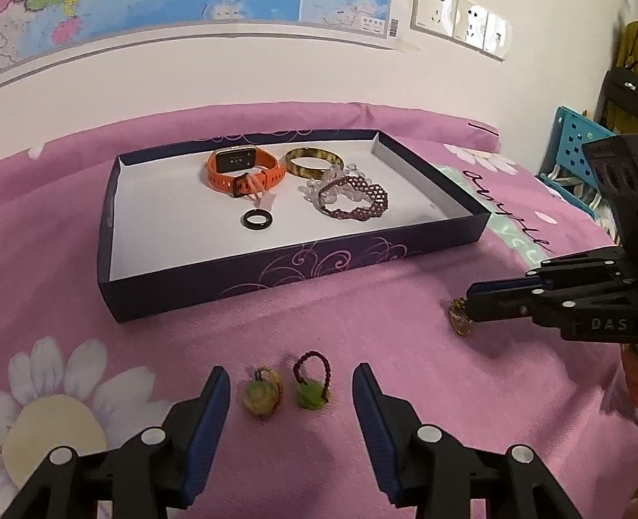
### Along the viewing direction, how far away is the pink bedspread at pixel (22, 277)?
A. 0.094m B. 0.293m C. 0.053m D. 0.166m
D. 0.166m

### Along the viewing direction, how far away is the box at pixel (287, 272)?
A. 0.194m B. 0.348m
A. 0.194m

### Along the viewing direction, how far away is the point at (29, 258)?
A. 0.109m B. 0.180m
B. 0.180m

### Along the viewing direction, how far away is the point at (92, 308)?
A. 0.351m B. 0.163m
B. 0.163m

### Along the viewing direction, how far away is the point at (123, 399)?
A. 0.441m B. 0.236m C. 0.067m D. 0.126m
D. 0.126m

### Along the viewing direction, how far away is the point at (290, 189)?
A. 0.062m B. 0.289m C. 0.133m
B. 0.289m

